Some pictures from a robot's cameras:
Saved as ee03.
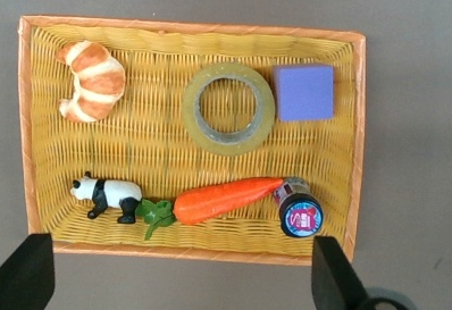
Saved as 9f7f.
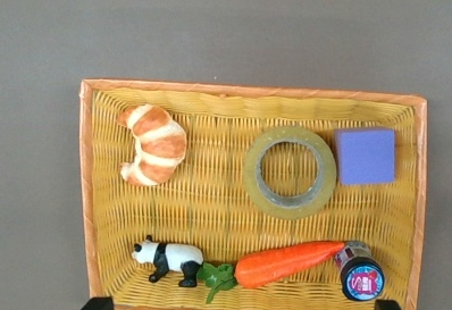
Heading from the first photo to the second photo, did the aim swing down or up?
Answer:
Up.
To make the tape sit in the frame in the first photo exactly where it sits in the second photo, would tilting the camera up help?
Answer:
Yes.
